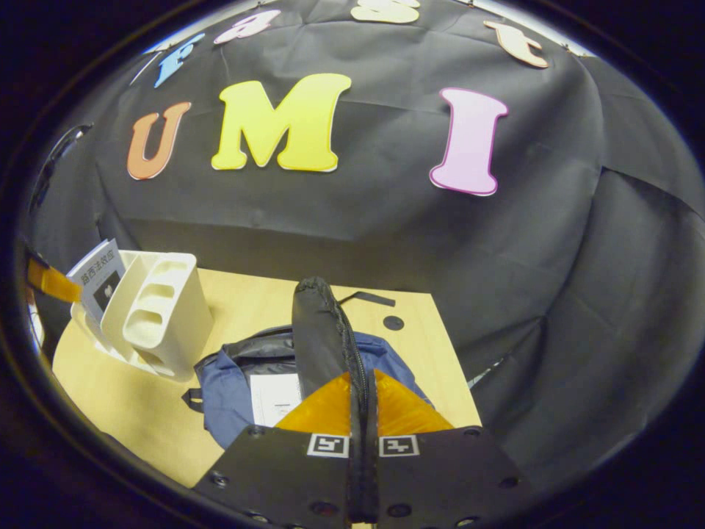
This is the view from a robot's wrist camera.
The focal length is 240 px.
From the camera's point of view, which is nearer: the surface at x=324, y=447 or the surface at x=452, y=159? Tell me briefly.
Closer: the surface at x=324, y=447
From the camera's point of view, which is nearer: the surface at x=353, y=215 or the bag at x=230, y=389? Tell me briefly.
Closer: the bag at x=230, y=389
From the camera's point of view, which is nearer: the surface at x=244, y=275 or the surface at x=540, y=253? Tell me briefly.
Closer: the surface at x=540, y=253
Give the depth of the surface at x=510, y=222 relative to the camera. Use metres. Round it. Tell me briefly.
The depth is 0.54 meters.
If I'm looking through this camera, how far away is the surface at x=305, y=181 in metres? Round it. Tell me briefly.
Close to 0.56 meters.
